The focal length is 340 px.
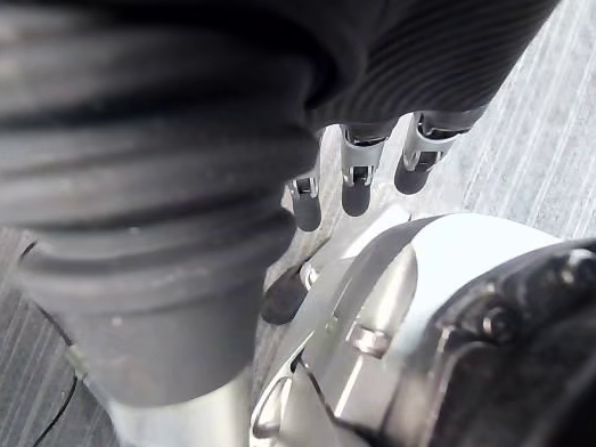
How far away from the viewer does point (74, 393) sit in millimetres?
572

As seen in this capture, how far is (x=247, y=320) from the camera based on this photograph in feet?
0.212

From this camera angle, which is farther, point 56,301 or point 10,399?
point 10,399

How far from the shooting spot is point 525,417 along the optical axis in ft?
0.288

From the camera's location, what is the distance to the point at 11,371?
1.875 feet

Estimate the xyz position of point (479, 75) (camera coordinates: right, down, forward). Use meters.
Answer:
(0.048, -0.039, 0.099)

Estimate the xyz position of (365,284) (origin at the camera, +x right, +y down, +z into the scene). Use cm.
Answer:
(3.0, 2.7, 15.3)

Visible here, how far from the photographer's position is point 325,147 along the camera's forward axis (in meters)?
0.632

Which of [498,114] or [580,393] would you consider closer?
[580,393]

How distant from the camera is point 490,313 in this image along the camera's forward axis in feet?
0.361

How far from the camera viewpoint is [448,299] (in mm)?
125

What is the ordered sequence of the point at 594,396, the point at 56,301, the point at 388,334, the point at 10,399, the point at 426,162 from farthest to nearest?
the point at 10,399 > the point at 426,162 > the point at 388,334 > the point at 594,396 > the point at 56,301

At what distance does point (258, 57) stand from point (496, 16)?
0.057m

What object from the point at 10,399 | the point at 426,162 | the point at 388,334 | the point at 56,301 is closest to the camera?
the point at 56,301

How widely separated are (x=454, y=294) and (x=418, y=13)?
9.1cm

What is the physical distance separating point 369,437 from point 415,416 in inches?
0.73

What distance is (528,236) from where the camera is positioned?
0.531 ft

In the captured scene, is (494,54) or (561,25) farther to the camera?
(561,25)

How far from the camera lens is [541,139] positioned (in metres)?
0.667

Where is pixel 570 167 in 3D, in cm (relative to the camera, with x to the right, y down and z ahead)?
(49.3, -10.0, 67.0)

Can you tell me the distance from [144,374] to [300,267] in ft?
1.790

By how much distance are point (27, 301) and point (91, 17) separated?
73.3cm
